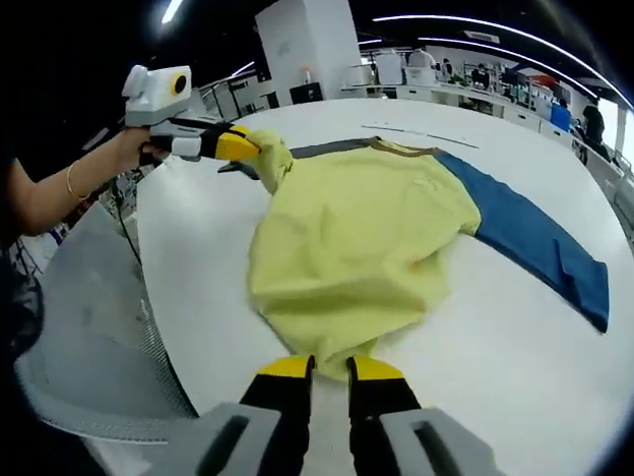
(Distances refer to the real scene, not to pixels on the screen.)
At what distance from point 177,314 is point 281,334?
12.8 centimetres

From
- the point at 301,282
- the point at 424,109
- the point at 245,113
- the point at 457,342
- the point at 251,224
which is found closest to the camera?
the point at 457,342

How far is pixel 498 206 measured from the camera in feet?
0.609

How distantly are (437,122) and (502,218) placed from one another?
0.448 metres

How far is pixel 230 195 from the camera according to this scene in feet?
1.128

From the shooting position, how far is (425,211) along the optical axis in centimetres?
20.2

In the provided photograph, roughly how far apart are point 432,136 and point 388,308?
42.4cm

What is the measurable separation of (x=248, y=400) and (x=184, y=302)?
0.173 metres

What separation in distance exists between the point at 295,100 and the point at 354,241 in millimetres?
2925

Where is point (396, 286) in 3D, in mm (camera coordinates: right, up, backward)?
(51, -30, -127)

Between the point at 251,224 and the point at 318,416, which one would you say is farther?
the point at 251,224

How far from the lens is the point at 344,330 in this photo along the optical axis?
0.120 meters

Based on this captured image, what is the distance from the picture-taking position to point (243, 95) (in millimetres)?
4762

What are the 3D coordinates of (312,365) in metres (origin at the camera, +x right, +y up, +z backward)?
(-0.003, -0.062, -0.092)

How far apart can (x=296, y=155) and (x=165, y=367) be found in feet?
1.313

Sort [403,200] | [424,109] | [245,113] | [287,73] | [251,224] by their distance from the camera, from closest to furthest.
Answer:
[403,200]
[251,224]
[424,109]
[287,73]
[245,113]

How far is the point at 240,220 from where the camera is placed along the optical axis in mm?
272

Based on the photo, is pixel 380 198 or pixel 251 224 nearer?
pixel 380 198

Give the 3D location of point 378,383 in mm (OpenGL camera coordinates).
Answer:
(25, -60, -71)

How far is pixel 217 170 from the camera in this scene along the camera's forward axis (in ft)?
1.588

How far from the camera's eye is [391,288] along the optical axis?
5.00 inches

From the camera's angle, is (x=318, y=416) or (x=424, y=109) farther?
(x=424, y=109)

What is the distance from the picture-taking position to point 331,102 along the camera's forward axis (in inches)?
40.55
